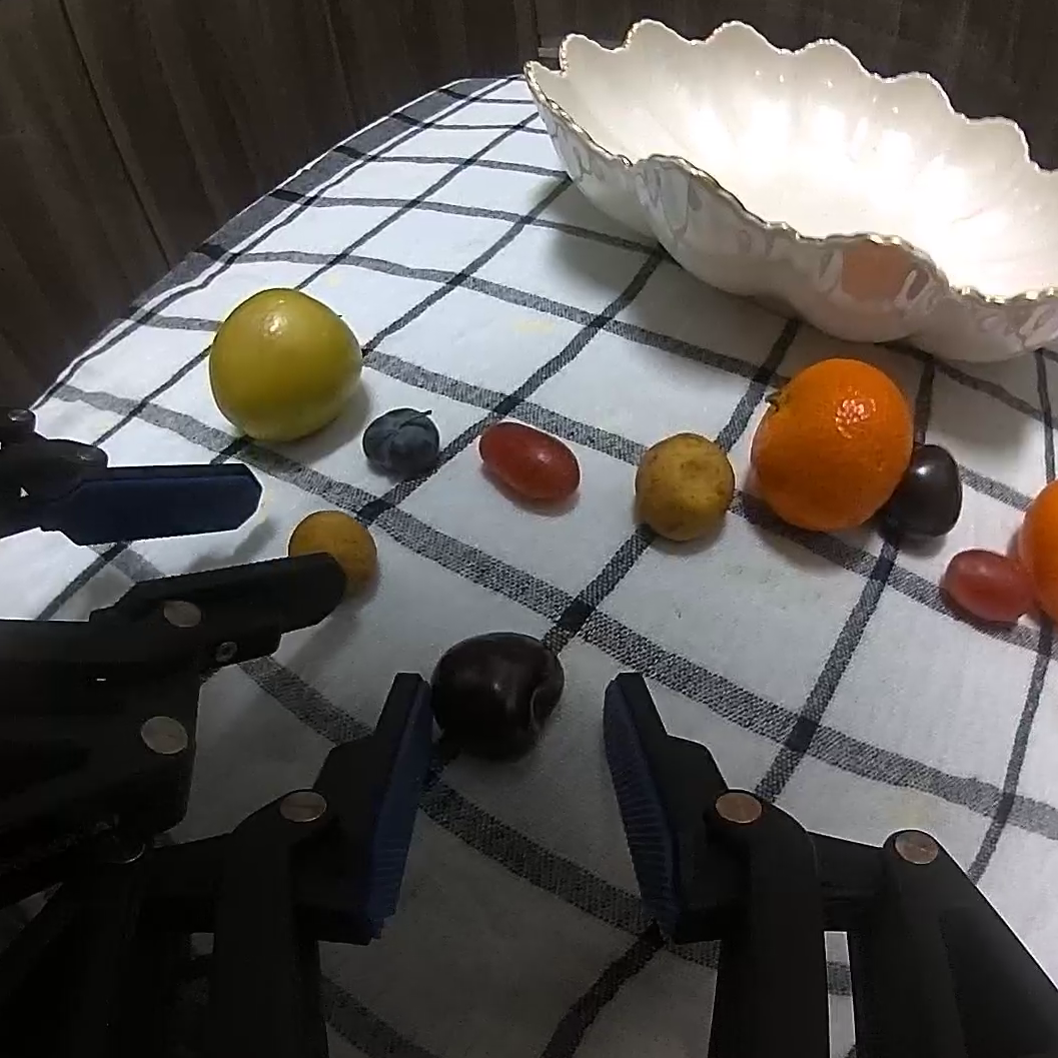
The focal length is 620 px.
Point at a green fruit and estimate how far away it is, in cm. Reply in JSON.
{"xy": [285, 360], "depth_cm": 15.7}
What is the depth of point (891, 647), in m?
0.132
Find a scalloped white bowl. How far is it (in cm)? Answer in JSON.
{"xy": [814, 184], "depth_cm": 26.1}
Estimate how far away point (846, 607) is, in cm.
14.0
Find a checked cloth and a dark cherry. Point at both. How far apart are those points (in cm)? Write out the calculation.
Checked cloth: at (474, 302), depth: about 21.8 cm
Dark cherry: at (496, 686), depth: about 11.6 cm
Gap in the image plane: about 11.3 cm
Depth gap = 21.8 - 11.6 = 10.2 cm
Straight-line distance = sqrt(gap in the image plane^2 + depth gap^2) = sqrt(11.3^2 + 10.2^2) = 15.2 cm
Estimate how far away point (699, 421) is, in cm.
17.9
